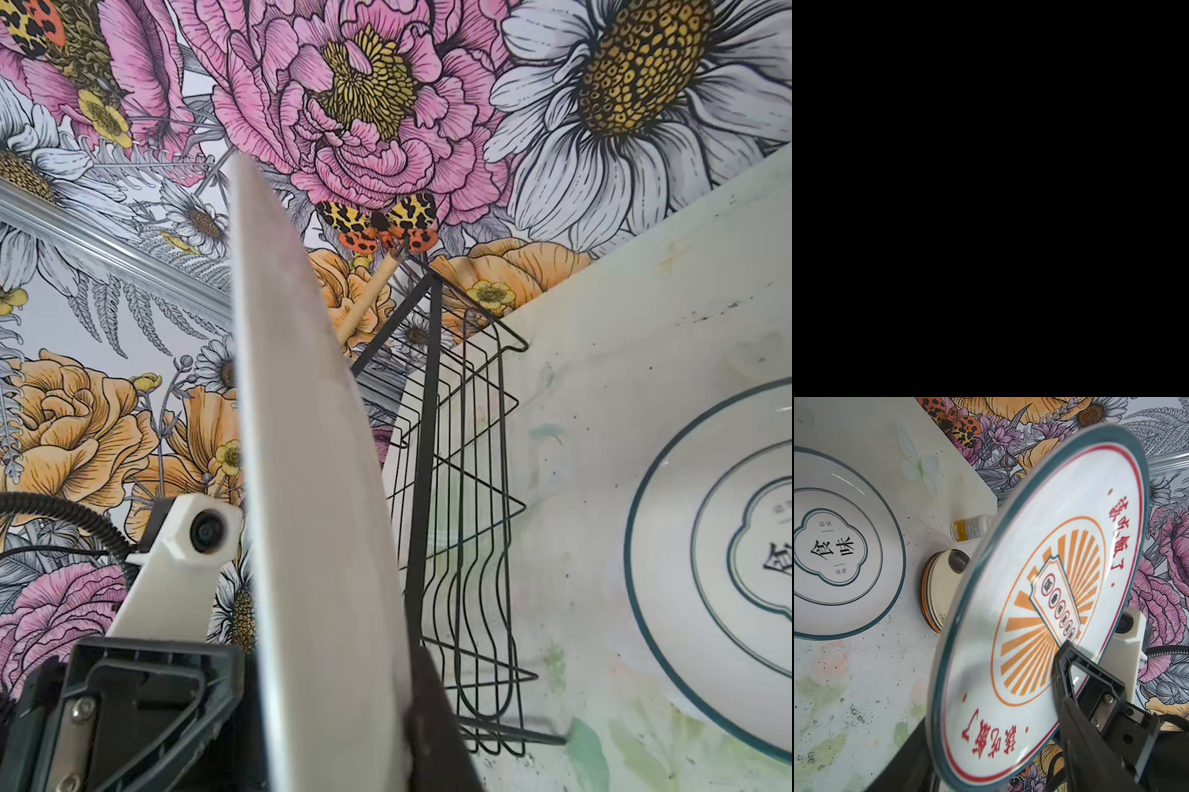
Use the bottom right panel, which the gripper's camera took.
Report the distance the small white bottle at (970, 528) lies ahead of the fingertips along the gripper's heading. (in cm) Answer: That'd be 40.6 cm.
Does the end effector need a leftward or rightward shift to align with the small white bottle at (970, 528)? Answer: For the small white bottle at (970, 528), it's left.
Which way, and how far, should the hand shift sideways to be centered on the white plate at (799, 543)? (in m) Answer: Estimate: 0.201 m to the left.
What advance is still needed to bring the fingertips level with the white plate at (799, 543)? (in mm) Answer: The white plate at (799, 543) is 155 mm ahead.
